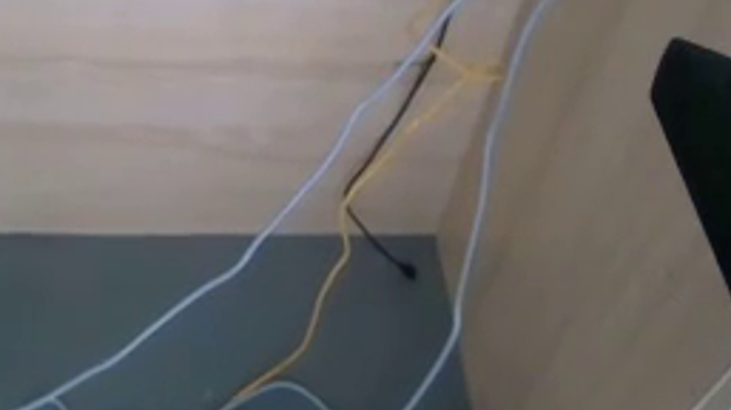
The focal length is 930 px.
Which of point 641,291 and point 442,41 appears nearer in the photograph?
point 641,291

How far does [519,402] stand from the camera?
1.073 meters

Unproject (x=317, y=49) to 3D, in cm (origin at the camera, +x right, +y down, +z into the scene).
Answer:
(-5.3, -16.9, 105.0)

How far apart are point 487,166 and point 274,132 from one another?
251 millimetres

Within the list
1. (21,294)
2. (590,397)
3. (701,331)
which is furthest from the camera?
(21,294)

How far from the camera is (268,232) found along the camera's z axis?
127.0cm

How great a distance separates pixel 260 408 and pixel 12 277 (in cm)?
35.3

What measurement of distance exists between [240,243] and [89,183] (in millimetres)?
216

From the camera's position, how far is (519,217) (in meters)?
1.058

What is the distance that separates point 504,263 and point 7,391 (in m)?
0.594

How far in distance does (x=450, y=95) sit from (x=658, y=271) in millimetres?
384

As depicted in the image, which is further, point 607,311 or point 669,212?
point 607,311

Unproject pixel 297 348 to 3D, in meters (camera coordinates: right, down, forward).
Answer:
(-0.085, 0.177, 1.201)

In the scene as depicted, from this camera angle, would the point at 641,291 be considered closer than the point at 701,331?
No

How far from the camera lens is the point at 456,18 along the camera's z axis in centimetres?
102.3

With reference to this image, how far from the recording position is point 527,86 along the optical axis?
102.2cm

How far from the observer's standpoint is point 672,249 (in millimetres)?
774

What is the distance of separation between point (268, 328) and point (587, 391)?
0.426 m

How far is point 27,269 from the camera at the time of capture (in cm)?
119.5

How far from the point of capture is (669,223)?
2.552 ft

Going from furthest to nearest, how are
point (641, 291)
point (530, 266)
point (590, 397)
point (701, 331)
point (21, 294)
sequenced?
point (21, 294), point (530, 266), point (590, 397), point (641, 291), point (701, 331)

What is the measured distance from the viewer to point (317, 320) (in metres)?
1.224

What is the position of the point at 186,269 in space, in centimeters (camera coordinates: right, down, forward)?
(-23.1, 8.5, 123.1)
